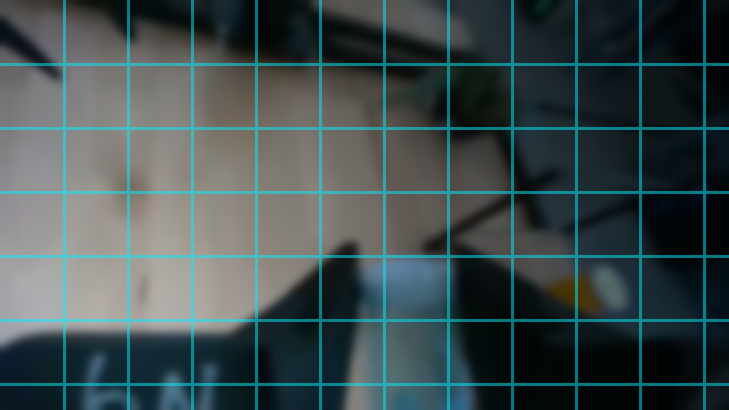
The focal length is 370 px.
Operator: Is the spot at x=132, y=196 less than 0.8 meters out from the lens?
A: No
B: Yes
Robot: B
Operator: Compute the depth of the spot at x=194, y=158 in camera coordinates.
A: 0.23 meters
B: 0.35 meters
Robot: B
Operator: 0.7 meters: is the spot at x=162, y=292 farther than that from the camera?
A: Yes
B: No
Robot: B
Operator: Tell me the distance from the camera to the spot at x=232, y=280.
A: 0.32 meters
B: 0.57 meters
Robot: A
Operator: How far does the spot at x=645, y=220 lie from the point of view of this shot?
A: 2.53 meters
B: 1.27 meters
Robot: A
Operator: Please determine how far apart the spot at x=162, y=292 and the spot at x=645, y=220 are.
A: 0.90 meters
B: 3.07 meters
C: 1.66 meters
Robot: B
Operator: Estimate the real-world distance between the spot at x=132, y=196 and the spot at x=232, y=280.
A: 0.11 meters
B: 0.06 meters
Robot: A
